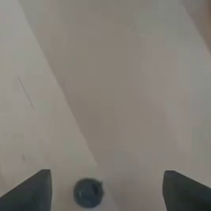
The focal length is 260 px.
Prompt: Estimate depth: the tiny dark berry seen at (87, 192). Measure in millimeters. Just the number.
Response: 138

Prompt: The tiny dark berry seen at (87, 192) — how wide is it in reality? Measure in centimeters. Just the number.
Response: 1.6

